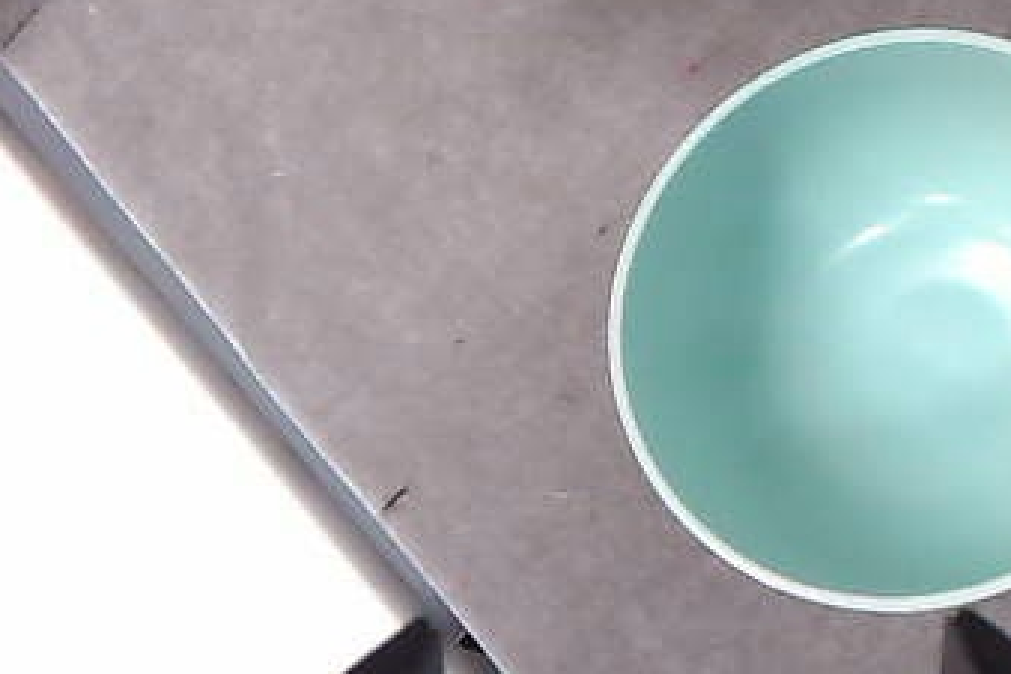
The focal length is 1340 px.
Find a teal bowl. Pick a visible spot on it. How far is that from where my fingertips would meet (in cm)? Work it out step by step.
Where the fingertips would meet: pixel (696, 661), depth ≈ 12.3 cm
Teal bowl: pixel (911, 299), depth ≈ 32.2 cm
Forward = object depth - fingertip depth = 32.2 - 12.3 = 19.9 cm
Right of the fingertips ≈ 5.3 cm
Down from the fingertips ≈ -3.9 cm
Total distance = sqrt(forward^2 + right^2 + down^2) = sqrt(19.9^2 + 5.3^2 + (-3.9)^2) = 21.0 cm
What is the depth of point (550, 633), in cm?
33.8
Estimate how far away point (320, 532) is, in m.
0.365
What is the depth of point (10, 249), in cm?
42.6
